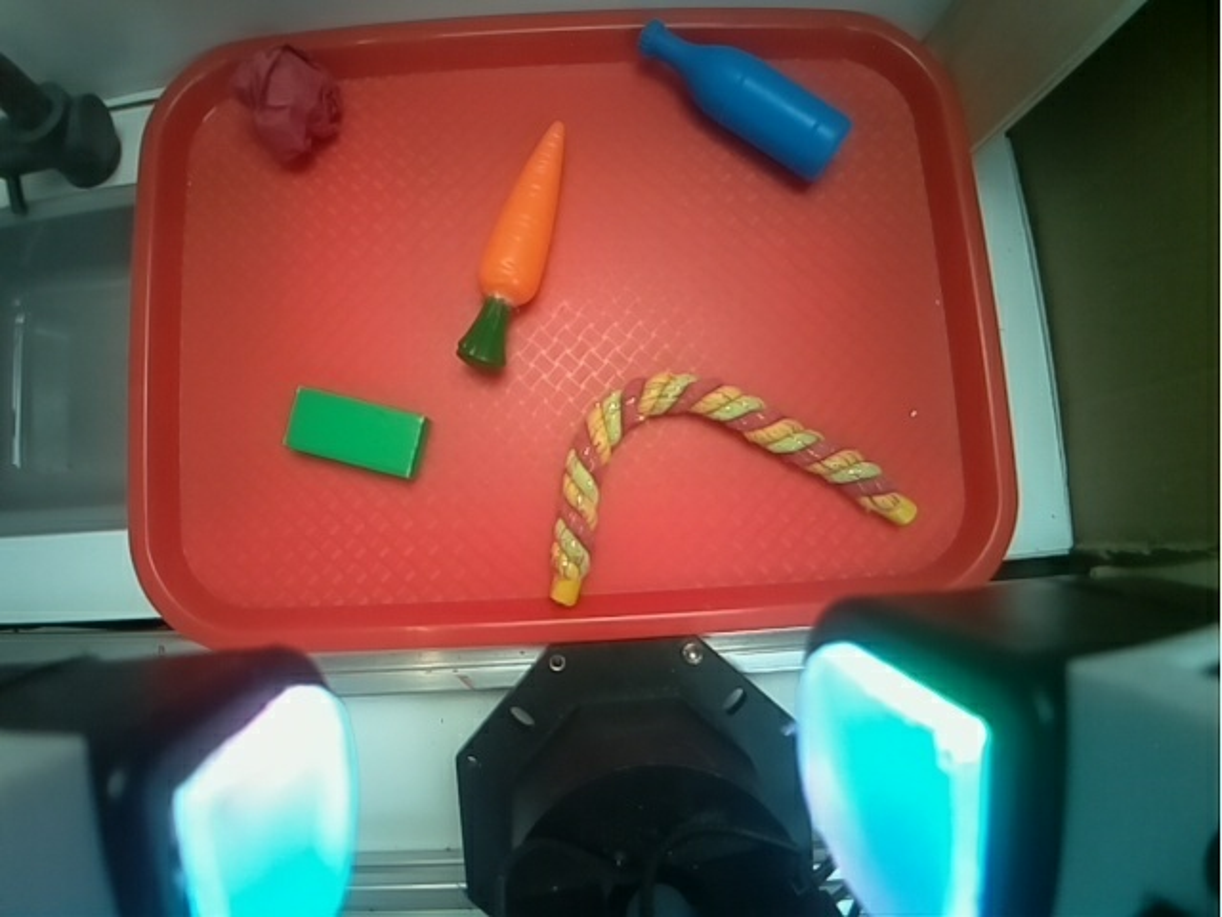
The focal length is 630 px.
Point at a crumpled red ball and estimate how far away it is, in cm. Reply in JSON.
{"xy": [287, 102], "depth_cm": 28.7}
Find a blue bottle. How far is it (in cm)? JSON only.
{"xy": [749, 102], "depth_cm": 28.9}
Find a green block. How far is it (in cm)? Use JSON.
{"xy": [356, 432], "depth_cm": 28.8}
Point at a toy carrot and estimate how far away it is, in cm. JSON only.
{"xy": [518, 237], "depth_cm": 29.1}
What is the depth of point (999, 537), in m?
0.280
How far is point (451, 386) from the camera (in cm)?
29.9
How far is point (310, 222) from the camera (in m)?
0.305
